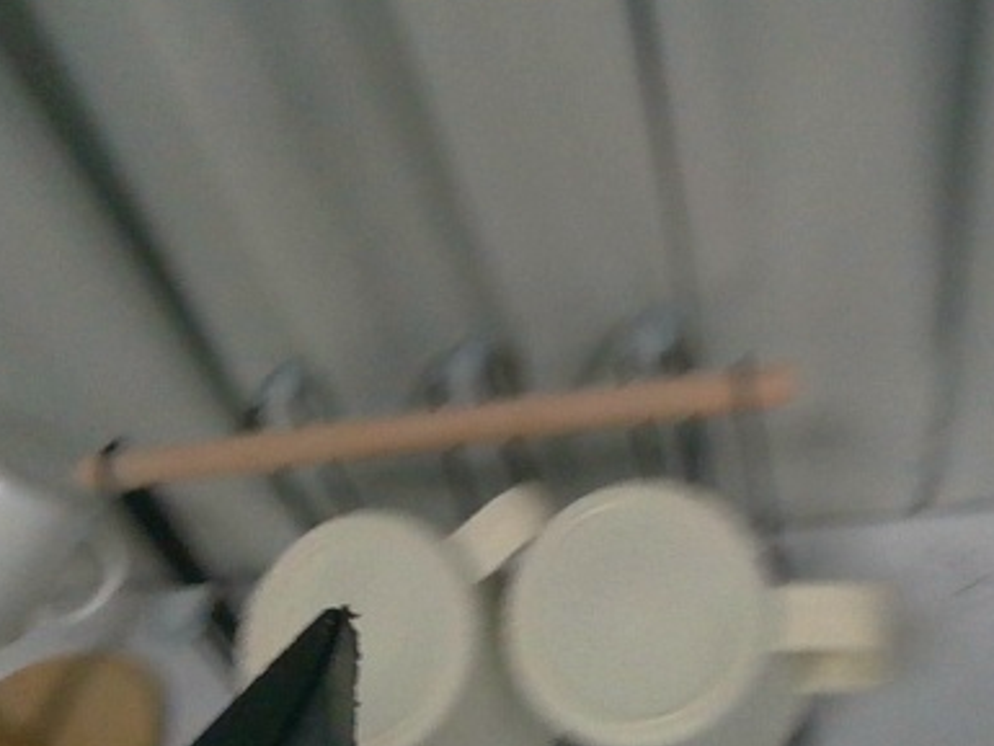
**Question:** Find: distance between gripper tips and the cup at pixel (657, 646).
[A] 48 mm
[B] 192 mm
[C] 121 mm
[D] 76 mm
**Answer:** [B] 192 mm

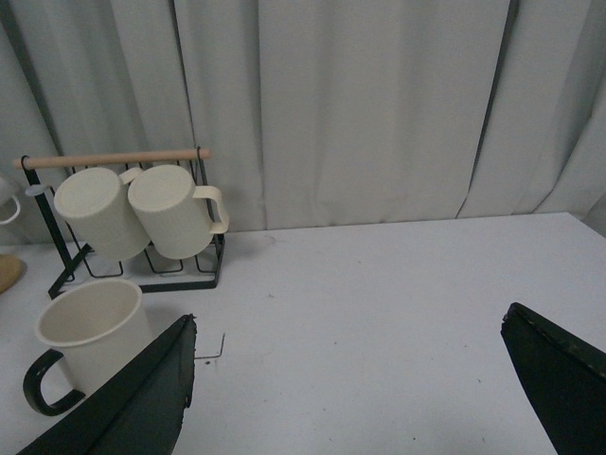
**Question:** Find: distance between gripper tips and the cup at pixel (101, 341).
[A] 87 mm
[B] 163 mm
[C] 306 mm
[D] 576 mm
**Answer:** [C] 306 mm

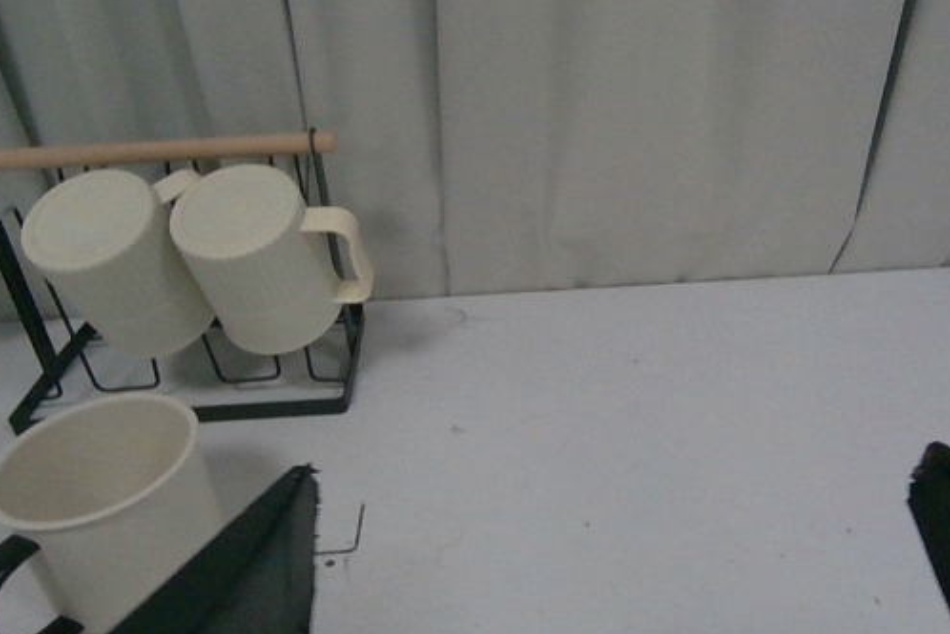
**Question:** Find: distance between gripper tips and the cup at pixel (103, 491).
[A] 393 mm
[B] 777 mm
[C] 553 mm
**Answer:** [A] 393 mm

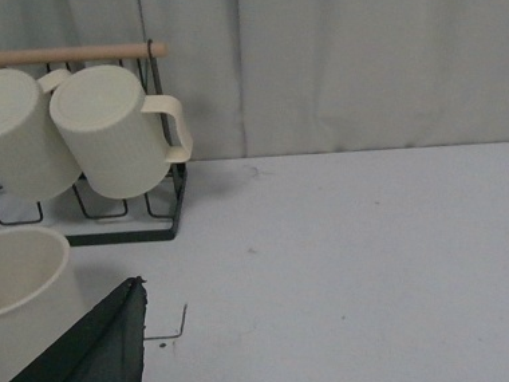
**Question:** Find: distance between gripper tips and the cup at pixel (105, 117).
[A] 367 mm
[B] 167 mm
[C] 76 mm
[D] 35 mm
**Answer:** [A] 367 mm

